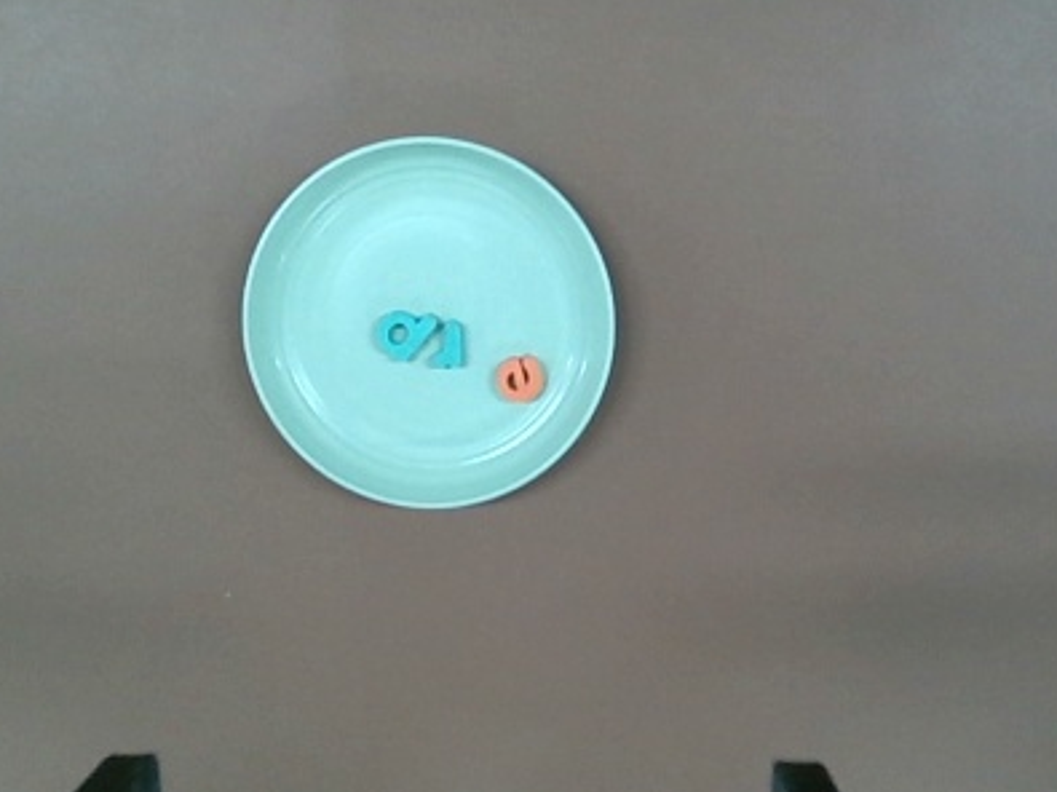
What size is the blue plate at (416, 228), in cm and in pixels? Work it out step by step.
Actual span ≈ 20.0 cm
Edge pixels: (429, 137), (429, 507)
Apparent span = 507 - 137 = 370 px
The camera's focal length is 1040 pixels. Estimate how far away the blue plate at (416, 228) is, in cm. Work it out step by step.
Distance from the camera = focal length × actual span / apparent span = 1040 × 20.0 / 370 = 56.2 cm
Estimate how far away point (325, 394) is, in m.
0.576
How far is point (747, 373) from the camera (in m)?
0.581
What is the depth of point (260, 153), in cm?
56.0
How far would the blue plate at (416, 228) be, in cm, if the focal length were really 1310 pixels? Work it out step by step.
Distance from the camera = focal length × actual span / apparent span = 1310 × 20.0 / 370 = 70.8 cm
